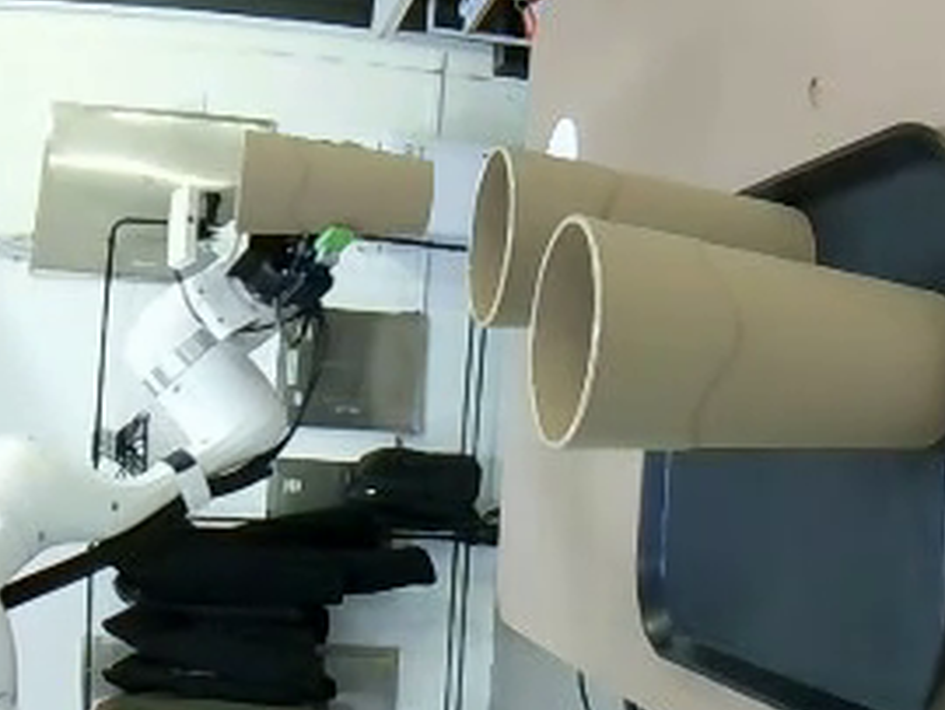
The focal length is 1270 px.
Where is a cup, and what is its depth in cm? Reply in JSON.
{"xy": [673, 341], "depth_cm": 43.2}
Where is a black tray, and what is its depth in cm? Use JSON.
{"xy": [796, 568], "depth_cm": 61.7}
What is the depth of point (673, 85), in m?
0.801
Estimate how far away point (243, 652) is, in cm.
386.5
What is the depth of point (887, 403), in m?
0.475
